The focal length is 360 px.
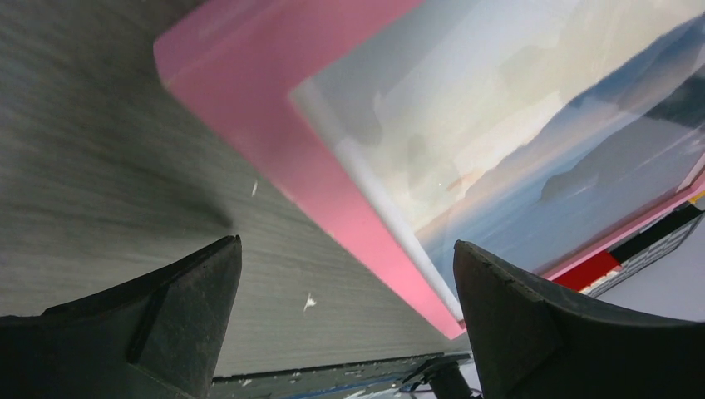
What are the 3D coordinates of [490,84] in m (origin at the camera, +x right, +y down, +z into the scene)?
(0.056, -0.048, 0.145)

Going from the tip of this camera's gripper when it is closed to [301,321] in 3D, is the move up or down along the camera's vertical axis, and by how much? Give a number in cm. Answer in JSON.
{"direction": "down", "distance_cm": 6.7}

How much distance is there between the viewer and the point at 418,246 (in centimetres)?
23.0

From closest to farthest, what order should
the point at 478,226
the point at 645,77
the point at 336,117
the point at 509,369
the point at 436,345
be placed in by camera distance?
the point at 509,369 → the point at 336,117 → the point at 645,77 → the point at 478,226 → the point at 436,345

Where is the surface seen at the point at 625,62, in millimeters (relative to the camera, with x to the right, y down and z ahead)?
(134, -68, 174)

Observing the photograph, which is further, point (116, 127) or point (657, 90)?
point (657, 90)

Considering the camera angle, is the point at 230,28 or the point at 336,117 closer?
the point at 230,28

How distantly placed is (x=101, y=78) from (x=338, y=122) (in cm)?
7.0

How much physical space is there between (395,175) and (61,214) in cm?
12.4

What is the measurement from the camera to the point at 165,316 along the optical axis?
0.292 feet

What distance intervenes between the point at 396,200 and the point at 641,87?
0.155 metres

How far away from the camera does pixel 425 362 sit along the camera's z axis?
587 mm

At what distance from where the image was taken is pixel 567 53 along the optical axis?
0.151 metres

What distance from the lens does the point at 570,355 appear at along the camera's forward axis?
69 millimetres

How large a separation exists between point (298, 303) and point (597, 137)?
0.216 metres

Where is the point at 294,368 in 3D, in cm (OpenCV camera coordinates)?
(-5.2, 15.2, 32.7)

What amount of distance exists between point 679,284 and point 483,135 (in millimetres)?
862

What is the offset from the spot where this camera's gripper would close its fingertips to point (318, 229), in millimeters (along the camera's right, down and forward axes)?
(-14, -4, 29)

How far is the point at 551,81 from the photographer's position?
161mm

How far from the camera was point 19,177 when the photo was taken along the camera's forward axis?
99 millimetres

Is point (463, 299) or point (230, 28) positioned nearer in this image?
point (230, 28)

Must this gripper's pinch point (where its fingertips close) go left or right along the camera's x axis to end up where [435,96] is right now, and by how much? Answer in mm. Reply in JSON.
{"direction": "right", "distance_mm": 34}

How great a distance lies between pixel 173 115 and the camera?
0.104 meters

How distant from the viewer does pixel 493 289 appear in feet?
0.348

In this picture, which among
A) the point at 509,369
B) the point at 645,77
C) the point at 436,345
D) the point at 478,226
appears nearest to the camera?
the point at 509,369

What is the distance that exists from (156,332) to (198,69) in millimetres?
64

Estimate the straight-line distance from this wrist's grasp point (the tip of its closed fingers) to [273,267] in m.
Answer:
0.056
